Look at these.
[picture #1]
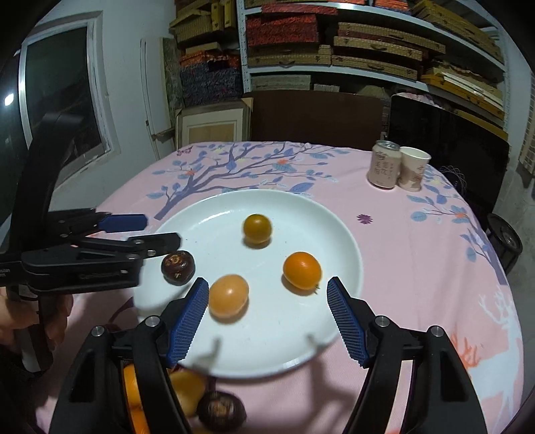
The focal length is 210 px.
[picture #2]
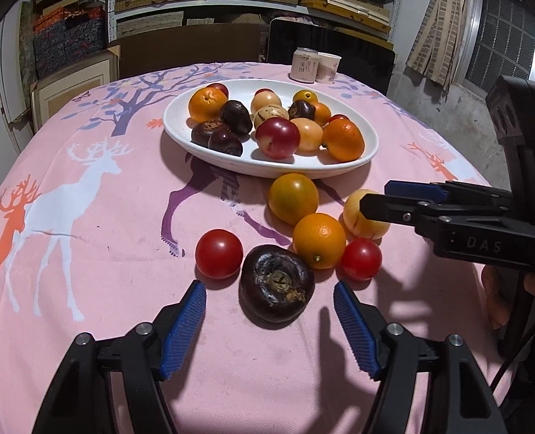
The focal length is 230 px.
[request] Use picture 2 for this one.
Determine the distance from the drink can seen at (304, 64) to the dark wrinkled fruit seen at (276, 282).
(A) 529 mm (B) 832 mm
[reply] (A)
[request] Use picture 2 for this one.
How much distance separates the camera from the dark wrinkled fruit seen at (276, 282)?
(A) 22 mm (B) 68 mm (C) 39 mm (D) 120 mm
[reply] (D)
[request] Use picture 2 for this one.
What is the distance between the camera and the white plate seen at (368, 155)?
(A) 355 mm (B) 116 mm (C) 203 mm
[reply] (C)
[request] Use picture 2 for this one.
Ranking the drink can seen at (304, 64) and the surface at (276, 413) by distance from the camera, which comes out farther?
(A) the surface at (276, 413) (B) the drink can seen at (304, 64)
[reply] (B)
